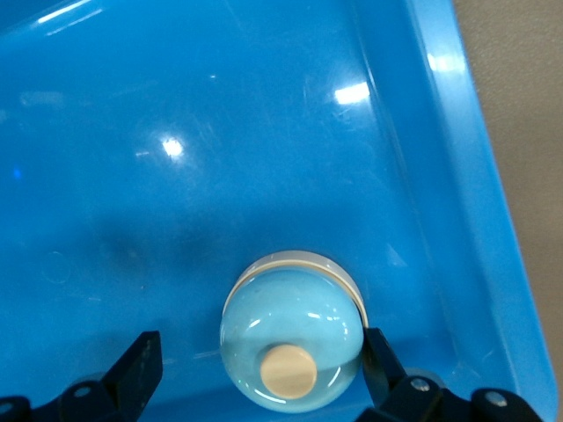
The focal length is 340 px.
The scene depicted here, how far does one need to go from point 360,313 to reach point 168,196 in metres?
0.100

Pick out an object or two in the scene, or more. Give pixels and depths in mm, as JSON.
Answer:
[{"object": "pale blue domed bell", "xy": [291, 345], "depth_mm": 122}]

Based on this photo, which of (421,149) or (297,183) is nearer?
(421,149)

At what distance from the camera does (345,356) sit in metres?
0.126

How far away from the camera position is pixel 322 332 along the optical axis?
12.4 centimetres

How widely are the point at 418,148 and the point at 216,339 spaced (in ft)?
0.416

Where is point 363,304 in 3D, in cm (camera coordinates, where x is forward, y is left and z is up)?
(15.4, -3.6, -4.2)

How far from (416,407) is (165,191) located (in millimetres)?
128

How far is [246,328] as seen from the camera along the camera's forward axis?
129mm

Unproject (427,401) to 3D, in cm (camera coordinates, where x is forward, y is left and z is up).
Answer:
(9.7, -4.1, -5.4)

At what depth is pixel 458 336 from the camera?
0.486 ft

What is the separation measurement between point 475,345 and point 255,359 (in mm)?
89

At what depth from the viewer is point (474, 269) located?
0.400 feet

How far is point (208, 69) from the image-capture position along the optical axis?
145 mm

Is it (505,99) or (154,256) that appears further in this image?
(154,256)

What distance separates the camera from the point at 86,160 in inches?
6.22

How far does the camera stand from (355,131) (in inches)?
5.63
